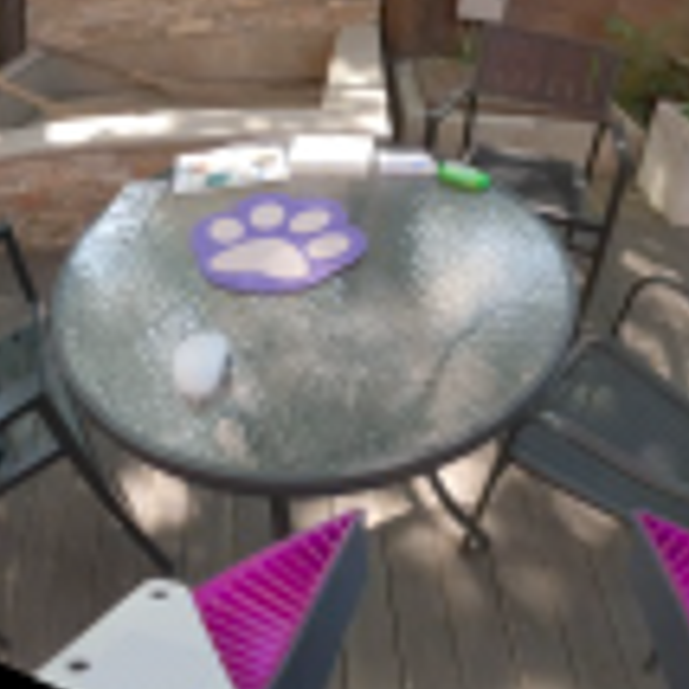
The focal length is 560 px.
the spot at (608, 383) camera range	1.1 m
lens-to-spot at (396, 3) distance	3.1 m
the spot at (183, 350)/the spot at (441, 235) closer to camera	The spot at (183, 350)
farthest of the spot at (685, 112) and the spot at (396, 54)	The spot at (396, 54)
